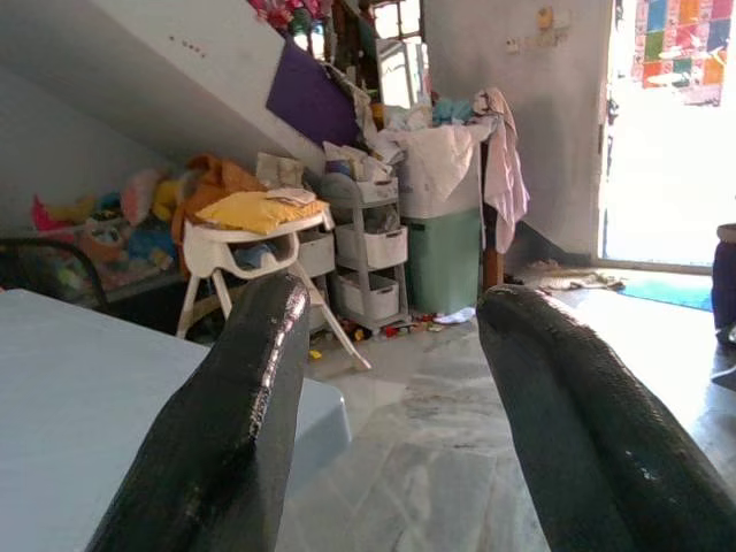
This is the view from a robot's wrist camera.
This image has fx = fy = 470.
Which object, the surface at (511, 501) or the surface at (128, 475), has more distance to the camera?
the surface at (511, 501)
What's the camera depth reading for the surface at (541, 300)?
about 8.7 centimeters
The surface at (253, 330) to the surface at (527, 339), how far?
about 4.6 centimeters
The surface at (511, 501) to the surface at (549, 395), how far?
about 130.6 centimeters
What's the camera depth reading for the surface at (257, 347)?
about 7.0 centimeters
